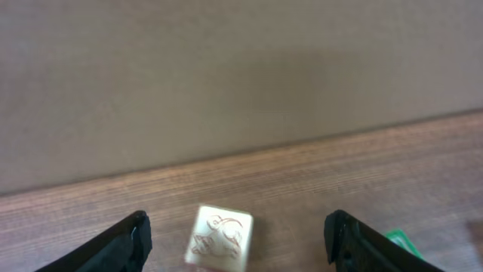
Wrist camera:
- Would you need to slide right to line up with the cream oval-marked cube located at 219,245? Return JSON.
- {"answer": false}
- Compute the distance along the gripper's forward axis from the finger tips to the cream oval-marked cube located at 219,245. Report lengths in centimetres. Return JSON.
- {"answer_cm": 2.4}
